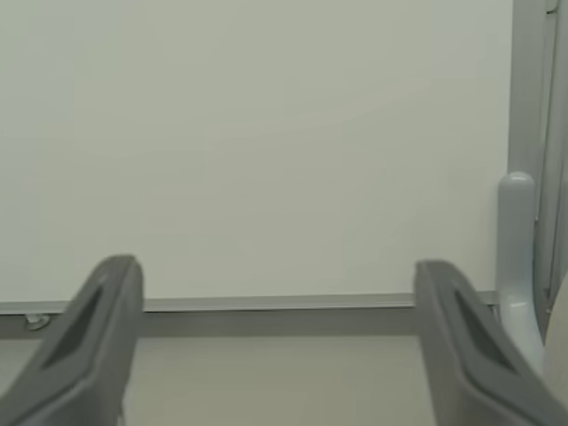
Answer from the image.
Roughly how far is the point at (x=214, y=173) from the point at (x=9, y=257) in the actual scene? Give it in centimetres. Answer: 32.5
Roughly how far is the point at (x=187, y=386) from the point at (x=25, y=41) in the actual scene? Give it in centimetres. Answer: 46.3
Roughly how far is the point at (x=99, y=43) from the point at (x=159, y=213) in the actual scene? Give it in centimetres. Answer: 21.7
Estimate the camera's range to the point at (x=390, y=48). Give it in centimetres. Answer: 72.9
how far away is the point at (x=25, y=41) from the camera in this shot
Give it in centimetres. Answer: 77.1
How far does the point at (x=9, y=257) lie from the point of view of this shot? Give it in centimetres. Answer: 91.5
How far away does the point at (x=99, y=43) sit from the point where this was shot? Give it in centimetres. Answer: 76.3
